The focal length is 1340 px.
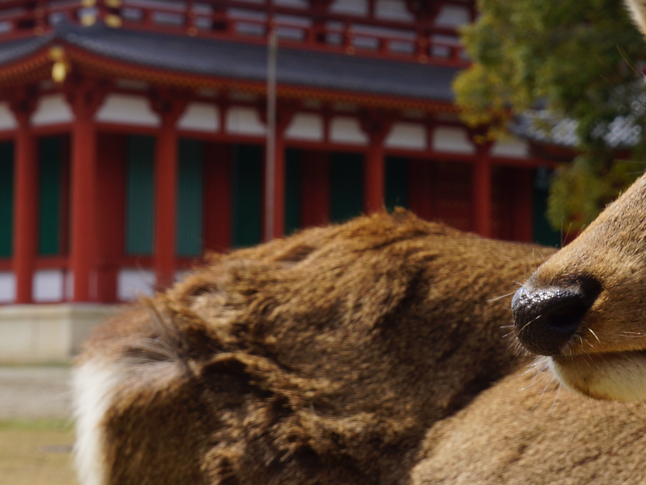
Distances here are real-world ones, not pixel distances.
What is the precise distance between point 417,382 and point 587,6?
39.1ft

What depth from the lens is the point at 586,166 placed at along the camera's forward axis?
51.0 feet

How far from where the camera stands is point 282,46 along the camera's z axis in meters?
24.0

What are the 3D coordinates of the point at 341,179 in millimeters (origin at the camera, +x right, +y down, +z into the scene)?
(356, -1203, 25576)

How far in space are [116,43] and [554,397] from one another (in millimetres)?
19761

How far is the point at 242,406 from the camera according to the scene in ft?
10.6

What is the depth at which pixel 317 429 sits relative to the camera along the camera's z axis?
122 inches

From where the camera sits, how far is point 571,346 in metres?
1.86

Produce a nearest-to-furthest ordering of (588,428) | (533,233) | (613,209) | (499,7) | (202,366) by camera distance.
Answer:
(613,209), (588,428), (202,366), (499,7), (533,233)

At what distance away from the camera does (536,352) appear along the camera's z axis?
75.3 inches

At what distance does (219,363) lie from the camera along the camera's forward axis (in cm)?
329

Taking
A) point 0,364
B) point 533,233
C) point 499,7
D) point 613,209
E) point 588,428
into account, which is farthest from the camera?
point 533,233

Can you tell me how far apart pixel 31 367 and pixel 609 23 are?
35.7 ft

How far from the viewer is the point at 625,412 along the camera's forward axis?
110 inches

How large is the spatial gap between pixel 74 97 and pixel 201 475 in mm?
19558

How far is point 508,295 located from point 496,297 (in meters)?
0.03

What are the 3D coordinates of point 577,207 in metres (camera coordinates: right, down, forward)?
(3.04, -0.42, 15.91)

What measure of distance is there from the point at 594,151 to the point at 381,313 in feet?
41.4

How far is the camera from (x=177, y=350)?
3361mm

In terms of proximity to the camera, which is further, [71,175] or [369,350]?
[71,175]

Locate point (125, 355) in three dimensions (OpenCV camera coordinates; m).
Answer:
(-0.49, 0.28, 3.44)

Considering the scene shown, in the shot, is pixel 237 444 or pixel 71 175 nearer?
pixel 237 444

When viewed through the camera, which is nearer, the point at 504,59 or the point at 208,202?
the point at 504,59
